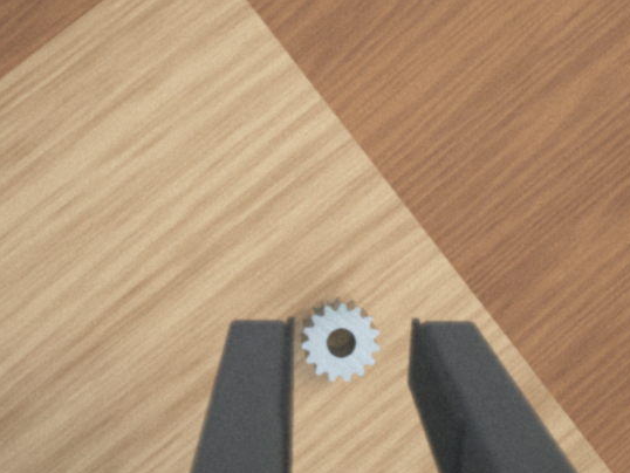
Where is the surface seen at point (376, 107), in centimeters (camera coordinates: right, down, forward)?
(2.4, -5.0, 21.0)

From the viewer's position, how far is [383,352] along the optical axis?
8.58 inches

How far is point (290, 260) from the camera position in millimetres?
212

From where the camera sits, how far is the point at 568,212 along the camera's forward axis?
0.219 metres

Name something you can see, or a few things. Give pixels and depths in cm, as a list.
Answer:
- gear (346, 352): 20.7 cm

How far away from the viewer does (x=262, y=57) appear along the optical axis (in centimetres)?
20.6

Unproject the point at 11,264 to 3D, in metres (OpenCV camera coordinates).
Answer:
(-0.115, 0.010, 0.205)

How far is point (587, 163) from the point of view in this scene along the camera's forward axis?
0.715ft

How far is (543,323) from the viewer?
22.2cm

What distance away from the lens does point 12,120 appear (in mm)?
201

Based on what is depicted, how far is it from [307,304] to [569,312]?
106 millimetres

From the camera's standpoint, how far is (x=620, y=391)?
0.226 metres

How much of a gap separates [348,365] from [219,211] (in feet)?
0.247
